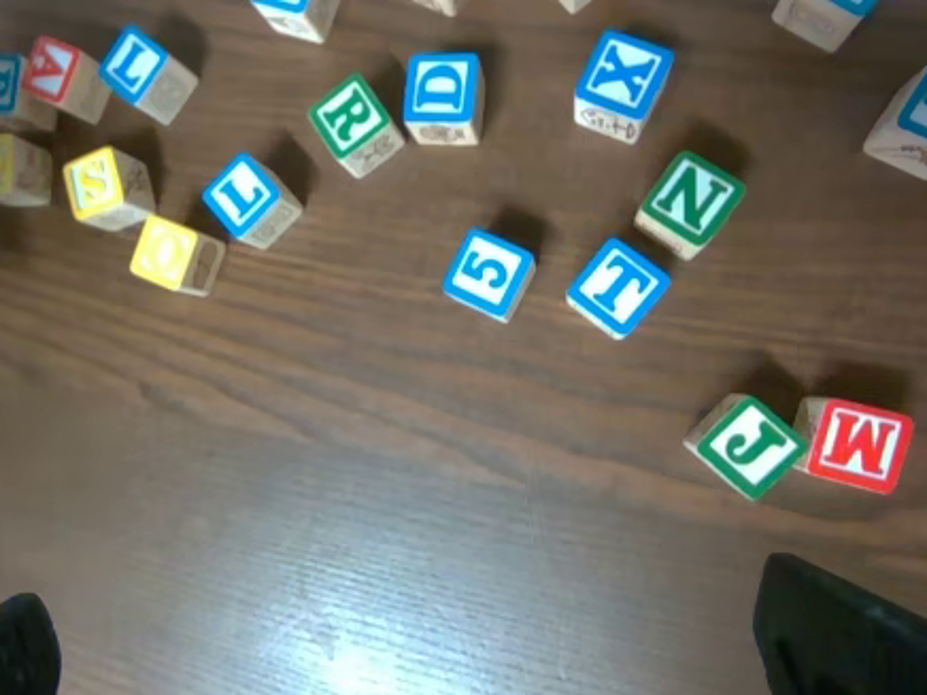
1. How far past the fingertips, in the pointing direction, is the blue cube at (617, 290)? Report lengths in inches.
The blue cube at (617, 290): 7.8 in.
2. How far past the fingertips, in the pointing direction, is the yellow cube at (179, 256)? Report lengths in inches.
The yellow cube at (179, 256): 10.0 in.
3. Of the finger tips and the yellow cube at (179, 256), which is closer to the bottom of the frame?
The finger tips are nearer the bottom of the frame than the yellow cube at (179, 256).
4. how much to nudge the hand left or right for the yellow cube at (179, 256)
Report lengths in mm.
99 mm to the left.
